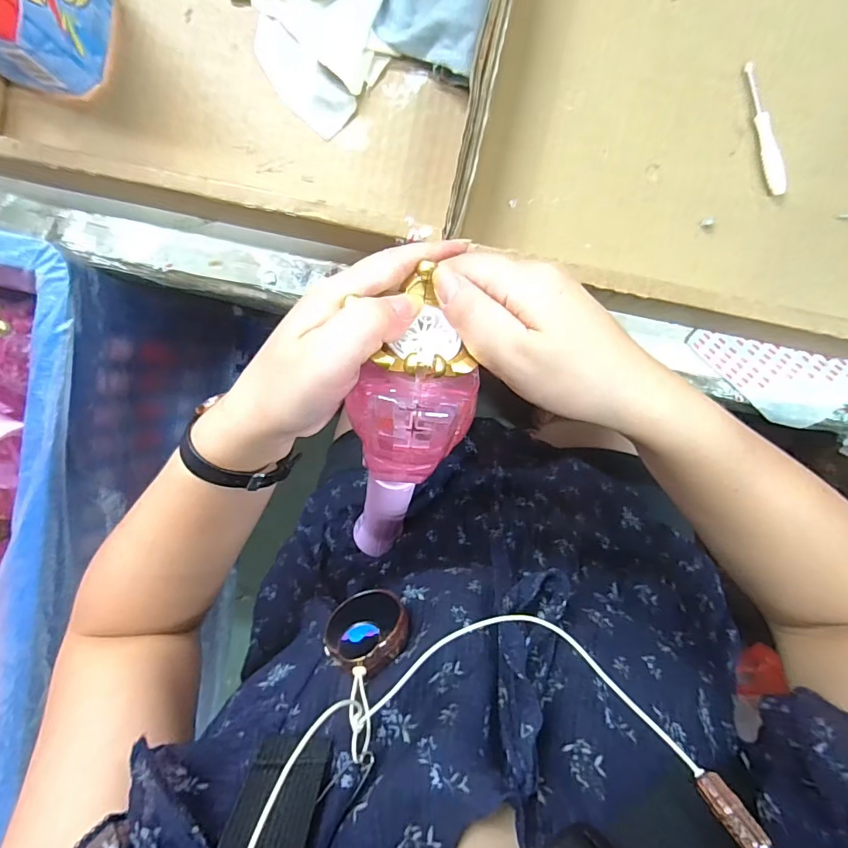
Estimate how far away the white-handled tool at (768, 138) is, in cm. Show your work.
Edges: (752, 62), (778, 197)
Physical span across the view: about 9.0 cm
Span in pixels = sqrt((778 - 752)^2 + (197 - 62)^2) = 137 px
Focal length: about 470 px
Distance from the camera = focal length * physical span / span in pixels = 470 * 9.0 / 137 = 30.9 cm
